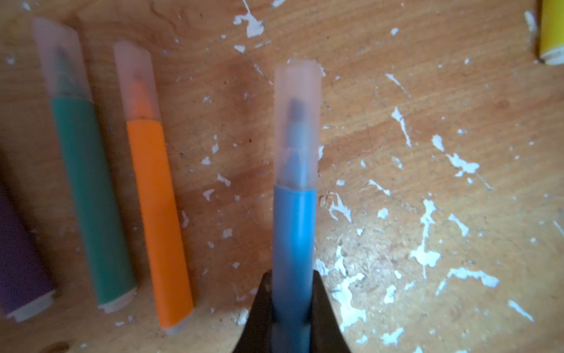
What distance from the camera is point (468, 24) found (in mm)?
119

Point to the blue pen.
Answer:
(294, 232)

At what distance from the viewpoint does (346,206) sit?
114 mm

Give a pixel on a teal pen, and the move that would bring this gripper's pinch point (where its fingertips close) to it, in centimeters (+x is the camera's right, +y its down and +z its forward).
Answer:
(91, 199), offset (-9.3, -3.8, 0.1)

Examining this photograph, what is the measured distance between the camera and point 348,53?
0.12 metres

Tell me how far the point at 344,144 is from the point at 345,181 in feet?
0.06

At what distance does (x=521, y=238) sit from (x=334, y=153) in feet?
0.41

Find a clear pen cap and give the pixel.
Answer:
(297, 122)

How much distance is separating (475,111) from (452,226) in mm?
65

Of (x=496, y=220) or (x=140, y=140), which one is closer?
(x=140, y=140)

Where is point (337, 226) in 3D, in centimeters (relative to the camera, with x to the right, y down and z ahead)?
(2.9, 3.0, 11.3)

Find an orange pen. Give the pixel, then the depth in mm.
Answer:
(159,220), 97 mm

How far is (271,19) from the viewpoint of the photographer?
0.11 metres

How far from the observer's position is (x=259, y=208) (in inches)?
4.36

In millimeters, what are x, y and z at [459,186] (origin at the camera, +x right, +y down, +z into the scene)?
(103, 9, 118)

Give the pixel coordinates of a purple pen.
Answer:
(18, 259)

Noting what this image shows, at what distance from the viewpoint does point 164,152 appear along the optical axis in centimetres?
10.3

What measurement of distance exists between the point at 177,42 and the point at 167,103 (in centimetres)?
3.2

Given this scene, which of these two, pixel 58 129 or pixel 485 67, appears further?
pixel 485 67

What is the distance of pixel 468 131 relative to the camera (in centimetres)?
11.8

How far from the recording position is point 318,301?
0.07m
